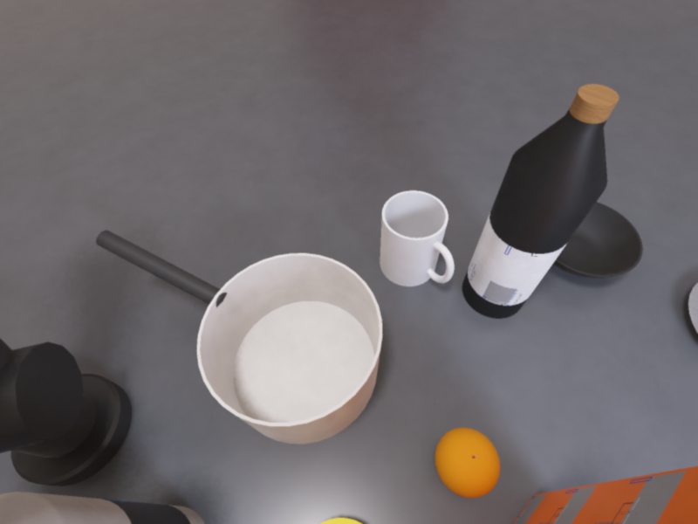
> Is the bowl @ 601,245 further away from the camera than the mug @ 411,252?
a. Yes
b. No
a
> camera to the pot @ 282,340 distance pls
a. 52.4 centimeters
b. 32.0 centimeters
a
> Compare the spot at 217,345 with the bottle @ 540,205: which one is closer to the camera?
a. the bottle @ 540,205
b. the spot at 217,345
a
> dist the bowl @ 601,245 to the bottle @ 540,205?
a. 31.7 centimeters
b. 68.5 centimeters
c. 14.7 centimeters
a
